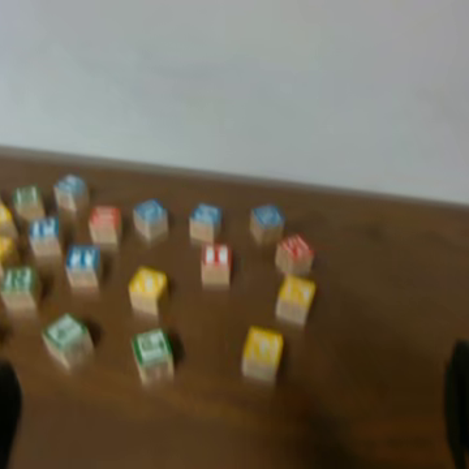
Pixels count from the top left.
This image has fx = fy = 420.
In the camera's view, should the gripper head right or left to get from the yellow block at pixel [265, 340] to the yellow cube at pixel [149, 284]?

Left

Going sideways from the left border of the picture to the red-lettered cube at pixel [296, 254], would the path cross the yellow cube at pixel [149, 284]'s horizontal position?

Yes

